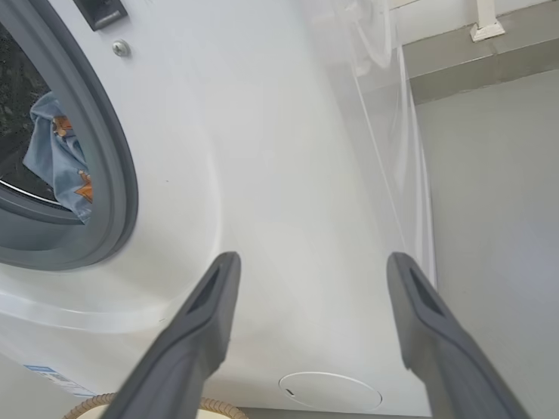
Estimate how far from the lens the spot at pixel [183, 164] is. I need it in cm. 22.3 centimetres
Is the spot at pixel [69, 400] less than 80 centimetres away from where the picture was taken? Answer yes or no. yes
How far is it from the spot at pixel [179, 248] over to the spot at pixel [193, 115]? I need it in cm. 12.5 centimetres
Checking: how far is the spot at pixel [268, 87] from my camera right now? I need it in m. 0.160 metres
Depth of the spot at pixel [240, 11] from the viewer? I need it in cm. 14.1 centimetres
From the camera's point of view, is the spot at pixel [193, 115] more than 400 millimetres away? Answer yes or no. no
